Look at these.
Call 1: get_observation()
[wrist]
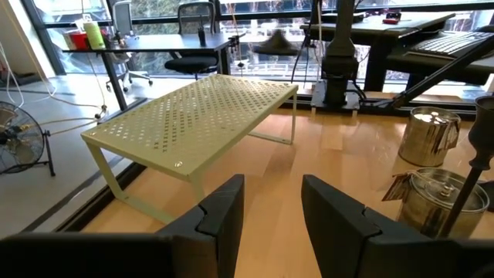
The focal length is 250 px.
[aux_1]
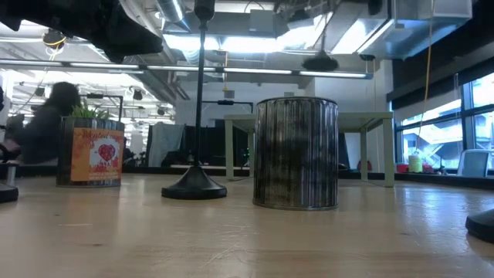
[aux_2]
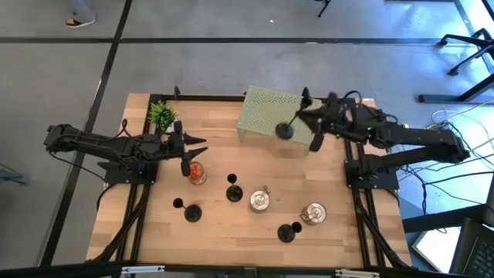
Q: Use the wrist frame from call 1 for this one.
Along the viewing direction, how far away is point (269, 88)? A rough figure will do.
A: 0.5 m.
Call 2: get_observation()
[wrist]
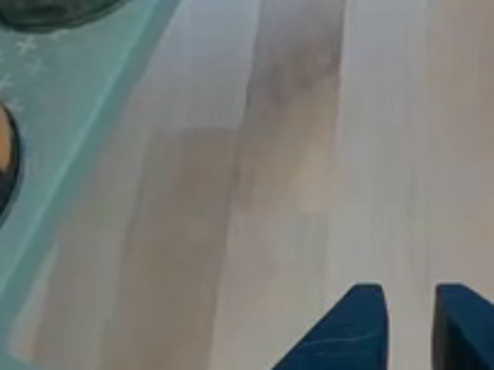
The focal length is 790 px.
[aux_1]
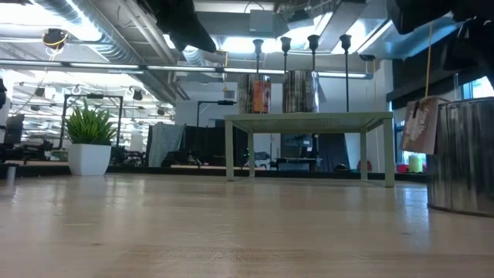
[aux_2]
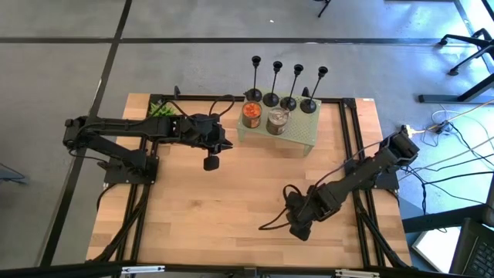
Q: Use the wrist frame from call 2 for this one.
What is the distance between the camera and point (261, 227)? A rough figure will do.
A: 0.4 m.
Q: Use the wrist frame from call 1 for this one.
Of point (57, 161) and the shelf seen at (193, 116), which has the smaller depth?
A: The shelf seen at (193, 116).
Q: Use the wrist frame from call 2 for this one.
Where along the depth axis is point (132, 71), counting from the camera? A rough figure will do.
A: 0.3 m.
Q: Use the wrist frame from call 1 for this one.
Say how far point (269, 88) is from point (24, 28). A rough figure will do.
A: 4.7 m.
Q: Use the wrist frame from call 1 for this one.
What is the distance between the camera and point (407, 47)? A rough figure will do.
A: 0.9 m.
